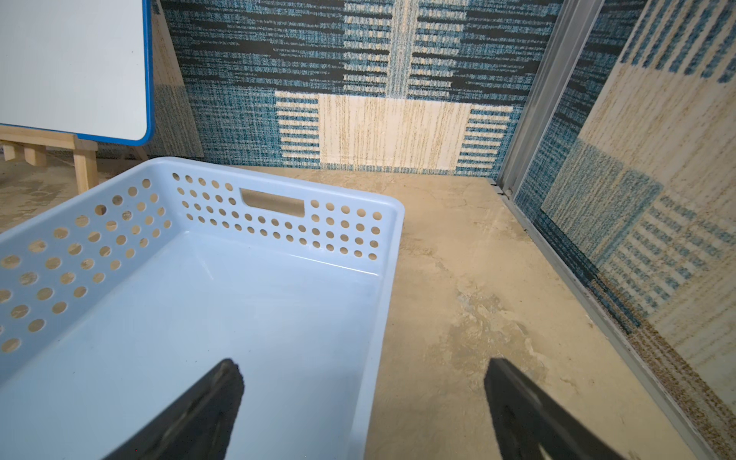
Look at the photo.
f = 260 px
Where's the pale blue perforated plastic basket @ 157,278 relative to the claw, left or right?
left
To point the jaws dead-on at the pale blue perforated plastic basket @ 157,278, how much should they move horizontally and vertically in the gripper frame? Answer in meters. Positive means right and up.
[-0.202, -0.065]
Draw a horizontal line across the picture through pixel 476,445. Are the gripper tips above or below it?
above
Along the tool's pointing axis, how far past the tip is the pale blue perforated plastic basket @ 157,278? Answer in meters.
0.139
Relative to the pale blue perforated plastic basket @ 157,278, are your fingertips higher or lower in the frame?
lower
